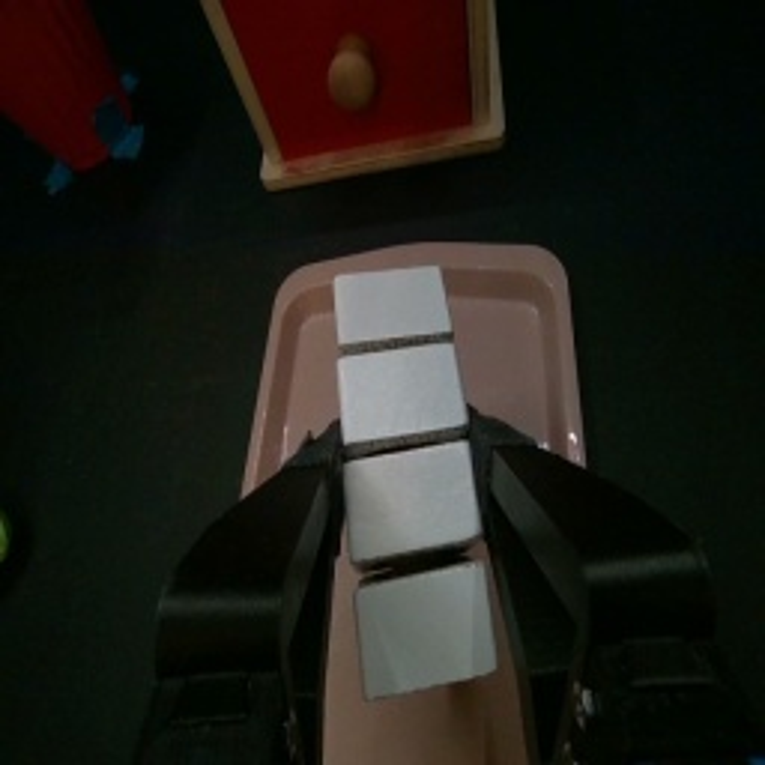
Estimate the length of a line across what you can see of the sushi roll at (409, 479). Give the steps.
Real size ~ 3.3 cm
Edges: (346, 487), (471, 473)
Size in the image = sqrt((471 - 346)**2 + (487 - 473)**2) = 126 px
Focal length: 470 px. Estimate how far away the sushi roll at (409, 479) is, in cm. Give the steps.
Distance = focal length * real size / size in the image = 470 * 3.3 / 126 = 12.3 cm
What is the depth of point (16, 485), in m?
0.253
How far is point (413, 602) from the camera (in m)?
0.116
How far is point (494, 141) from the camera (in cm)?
26.3
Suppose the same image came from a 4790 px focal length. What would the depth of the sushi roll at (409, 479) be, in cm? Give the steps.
Distance = focal length * real size / size in the image = 4790 * 3.3 / 126 = 125.5 cm
